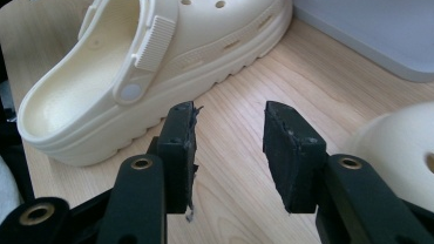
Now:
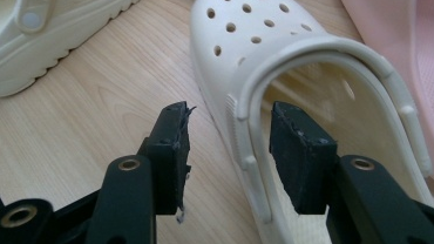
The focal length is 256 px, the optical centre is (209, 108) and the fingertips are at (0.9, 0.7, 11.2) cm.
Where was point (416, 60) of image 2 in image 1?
out of view
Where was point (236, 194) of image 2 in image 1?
out of view
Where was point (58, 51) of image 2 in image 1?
[149, 120]
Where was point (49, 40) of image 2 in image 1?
[143, 110]
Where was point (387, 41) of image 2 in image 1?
out of view
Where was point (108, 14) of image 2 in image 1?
[214, 79]
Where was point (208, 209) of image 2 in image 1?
out of view
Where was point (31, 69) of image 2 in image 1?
[116, 141]
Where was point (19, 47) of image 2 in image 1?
[109, 119]
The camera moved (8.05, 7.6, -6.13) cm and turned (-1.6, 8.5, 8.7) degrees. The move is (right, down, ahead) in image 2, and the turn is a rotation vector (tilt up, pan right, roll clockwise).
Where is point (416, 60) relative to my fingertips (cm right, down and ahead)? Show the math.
Match in image 1: out of view, so can't triangulate
Estimated depth: about 17.5 cm
Right of the camera: about 14.4 cm
Down from the camera: about -3.4 cm
From the fingertips = (right, down, depth) - fingertips = (14.4, -3.4, 17.5) - (0.9, 0.7, 11.2) = (13.5, -4.1, 6.3) cm
Is that point where the fingertips would close? no
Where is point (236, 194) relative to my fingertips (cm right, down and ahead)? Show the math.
Match in image 1: out of view, so can't triangulate
Estimated depth: about 19.0 cm
Right of the camera = (x - centre x) * depth / focal length = (236 - 209) * 19.0 / 256 = 2.0 cm
Down from the camera = (y - centre y) * depth / focal length = (194 - 108) * 19.0 / 256 = 6.4 cm
From the fingertips = (right, down, depth) - fingertips = (2.0, 6.4, 19.0) - (0.9, 0.7, 11.2) = (1.1, 5.7, 7.8) cm
Is that point where the fingertips would close? no
